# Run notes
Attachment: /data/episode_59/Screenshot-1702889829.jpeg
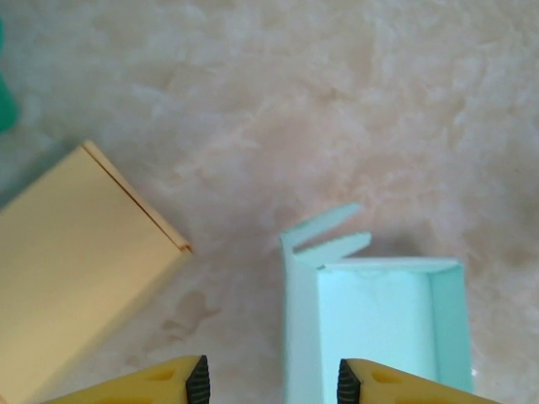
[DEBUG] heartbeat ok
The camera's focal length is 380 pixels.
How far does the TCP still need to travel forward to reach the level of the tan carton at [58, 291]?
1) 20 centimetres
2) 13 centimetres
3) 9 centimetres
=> 2
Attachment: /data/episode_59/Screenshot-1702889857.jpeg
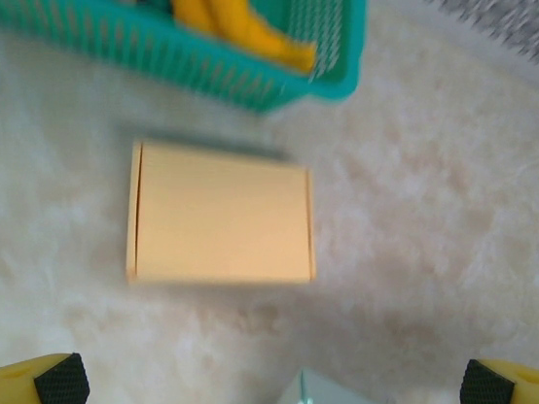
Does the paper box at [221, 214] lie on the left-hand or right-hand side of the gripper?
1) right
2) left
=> 2
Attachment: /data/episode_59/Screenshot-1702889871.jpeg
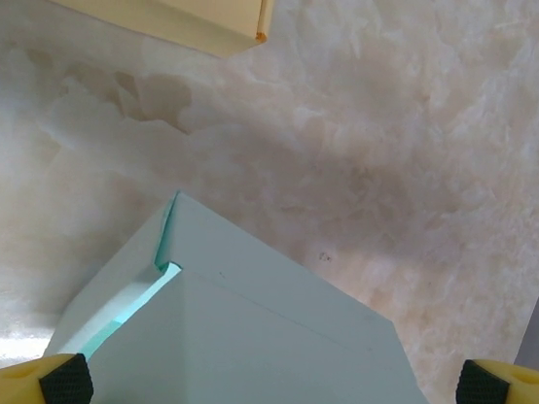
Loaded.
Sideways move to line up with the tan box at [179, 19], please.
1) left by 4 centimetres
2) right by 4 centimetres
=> 1
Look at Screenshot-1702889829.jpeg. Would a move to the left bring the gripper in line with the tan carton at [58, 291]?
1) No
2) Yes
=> 2
